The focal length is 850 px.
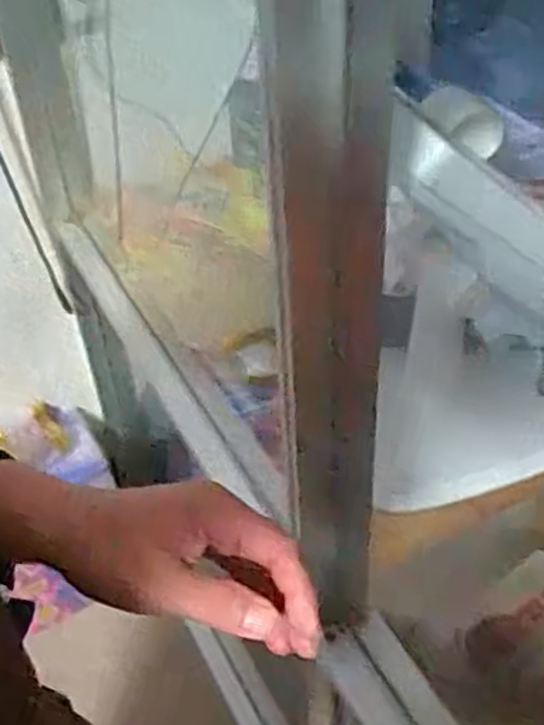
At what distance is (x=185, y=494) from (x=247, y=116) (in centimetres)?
85.6

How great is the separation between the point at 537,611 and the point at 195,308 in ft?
2.049

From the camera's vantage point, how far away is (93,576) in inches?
14.33

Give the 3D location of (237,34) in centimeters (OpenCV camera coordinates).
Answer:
(-4.5, -41.7, 107.2)

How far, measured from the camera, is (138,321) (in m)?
1.045

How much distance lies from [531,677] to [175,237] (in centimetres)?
75.9

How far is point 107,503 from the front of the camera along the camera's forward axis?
38.1cm

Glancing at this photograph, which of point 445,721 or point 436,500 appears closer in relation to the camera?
point 445,721

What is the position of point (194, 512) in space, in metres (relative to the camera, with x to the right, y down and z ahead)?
(-0.035, 0.066, 0.372)

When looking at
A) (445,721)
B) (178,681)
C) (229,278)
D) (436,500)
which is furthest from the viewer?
(178,681)

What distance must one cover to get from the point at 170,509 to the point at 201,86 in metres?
0.879

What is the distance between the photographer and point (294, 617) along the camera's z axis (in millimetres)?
373

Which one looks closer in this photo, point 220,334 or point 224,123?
point 220,334

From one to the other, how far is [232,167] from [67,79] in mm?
243

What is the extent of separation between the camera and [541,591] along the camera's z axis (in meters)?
1.166

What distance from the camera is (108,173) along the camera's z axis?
118.8 centimetres

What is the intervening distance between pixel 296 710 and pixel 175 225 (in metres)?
0.779

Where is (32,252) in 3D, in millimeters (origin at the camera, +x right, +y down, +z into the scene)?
(-340, -155, 1176)

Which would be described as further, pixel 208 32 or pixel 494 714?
pixel 494 714

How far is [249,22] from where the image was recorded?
3.457 feet

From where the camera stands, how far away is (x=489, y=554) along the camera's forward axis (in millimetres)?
1531

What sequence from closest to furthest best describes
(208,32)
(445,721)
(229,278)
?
(445,721) < (229,278) < (208,32)

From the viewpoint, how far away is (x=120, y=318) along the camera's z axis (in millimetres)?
1075
